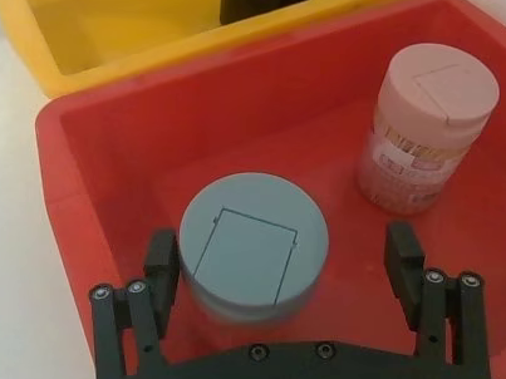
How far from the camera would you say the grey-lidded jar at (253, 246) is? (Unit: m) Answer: 0.166 m
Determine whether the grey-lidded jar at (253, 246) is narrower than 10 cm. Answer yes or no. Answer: yes
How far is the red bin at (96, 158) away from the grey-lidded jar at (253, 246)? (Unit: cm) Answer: 10.6 cm
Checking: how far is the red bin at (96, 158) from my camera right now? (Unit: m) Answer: 0.235 m
